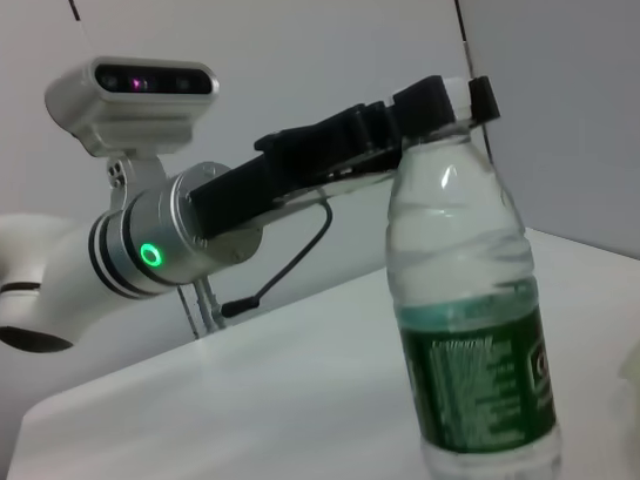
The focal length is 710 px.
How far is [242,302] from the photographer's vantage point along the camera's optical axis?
31.70 inches

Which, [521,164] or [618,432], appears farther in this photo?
[521,164]

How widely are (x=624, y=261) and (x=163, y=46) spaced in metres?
0.510

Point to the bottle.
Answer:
[472, 355]

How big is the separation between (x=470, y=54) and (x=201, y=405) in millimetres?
495

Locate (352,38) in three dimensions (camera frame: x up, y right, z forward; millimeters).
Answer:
(225, 37, 796)

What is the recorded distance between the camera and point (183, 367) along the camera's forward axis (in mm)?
737

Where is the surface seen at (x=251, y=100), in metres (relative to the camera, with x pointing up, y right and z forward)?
(0.153, -0.075, 0.784)

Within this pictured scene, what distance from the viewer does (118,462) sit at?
585 mm

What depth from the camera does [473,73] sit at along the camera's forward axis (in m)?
0.833

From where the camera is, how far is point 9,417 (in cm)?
78.5

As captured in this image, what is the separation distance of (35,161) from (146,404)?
27.7cm

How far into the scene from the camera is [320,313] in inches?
30.44

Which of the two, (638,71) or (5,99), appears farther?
(5,99)

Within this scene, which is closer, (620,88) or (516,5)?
(620,88)

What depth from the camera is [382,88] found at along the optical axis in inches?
32.13

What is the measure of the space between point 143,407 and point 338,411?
0.213 meters

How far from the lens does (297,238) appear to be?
830 mm
